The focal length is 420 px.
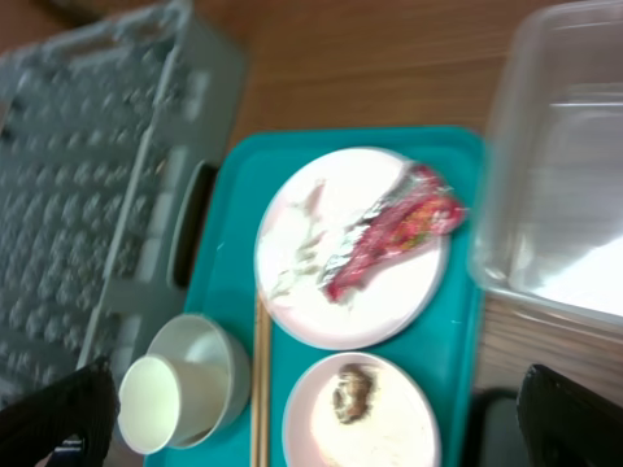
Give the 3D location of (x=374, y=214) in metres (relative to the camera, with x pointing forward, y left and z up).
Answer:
(0.357, -0.053, 0.016)

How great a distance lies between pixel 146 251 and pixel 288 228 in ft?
0.523

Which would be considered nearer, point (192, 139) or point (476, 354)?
point (476, 354)

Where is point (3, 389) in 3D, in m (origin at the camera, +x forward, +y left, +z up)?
(0.495, 0.363, -0.184)

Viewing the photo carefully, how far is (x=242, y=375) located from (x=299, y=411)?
0.070m

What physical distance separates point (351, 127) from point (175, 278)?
10.10 inches

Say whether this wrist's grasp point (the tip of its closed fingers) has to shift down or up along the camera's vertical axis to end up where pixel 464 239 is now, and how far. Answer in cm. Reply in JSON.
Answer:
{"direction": "up", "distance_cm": 3.0}

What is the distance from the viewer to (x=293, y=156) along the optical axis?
471 millimetres

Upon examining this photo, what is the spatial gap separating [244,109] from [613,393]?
46.9 centimetres

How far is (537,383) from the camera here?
0.087m

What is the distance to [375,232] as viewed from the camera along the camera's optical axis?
1.161ft

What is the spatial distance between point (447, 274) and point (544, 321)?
3.10 inches

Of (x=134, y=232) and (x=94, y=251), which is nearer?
(x=134, y=232)

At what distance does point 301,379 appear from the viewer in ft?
1.165

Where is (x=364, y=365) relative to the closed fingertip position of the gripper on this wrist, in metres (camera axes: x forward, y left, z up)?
(0.244, -0.042, -0.072)

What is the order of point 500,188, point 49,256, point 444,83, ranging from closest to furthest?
1. point 500,188
2. point 444,83
3. point 49,256

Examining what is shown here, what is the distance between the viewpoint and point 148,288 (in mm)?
452

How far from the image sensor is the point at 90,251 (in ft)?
1.889

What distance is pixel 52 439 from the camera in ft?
0.243

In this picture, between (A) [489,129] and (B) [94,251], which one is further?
(B) [94,251]

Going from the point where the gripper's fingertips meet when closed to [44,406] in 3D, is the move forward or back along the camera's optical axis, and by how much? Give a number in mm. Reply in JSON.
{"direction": "back", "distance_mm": 23}

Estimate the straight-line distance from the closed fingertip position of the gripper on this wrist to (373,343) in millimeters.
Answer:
263

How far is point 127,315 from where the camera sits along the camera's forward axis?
43.8 cm

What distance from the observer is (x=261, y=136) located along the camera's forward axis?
483 mm

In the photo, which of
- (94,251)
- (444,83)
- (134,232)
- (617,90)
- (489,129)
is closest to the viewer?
(617,90)

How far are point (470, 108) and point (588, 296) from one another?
7.43 inches

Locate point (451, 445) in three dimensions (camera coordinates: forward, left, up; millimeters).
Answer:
(305, -102, -155)
